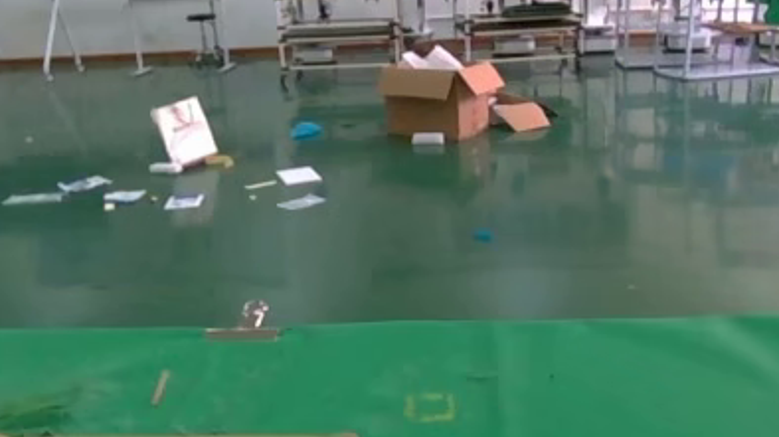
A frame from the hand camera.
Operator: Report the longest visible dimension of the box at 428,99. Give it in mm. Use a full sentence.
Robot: The true length of the box at 428,99, not its pixel size, is 587 mm.
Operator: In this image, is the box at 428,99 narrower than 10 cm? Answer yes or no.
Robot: No
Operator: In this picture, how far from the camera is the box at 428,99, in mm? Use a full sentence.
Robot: The depth of the box at 428,99 is 4310 mm.
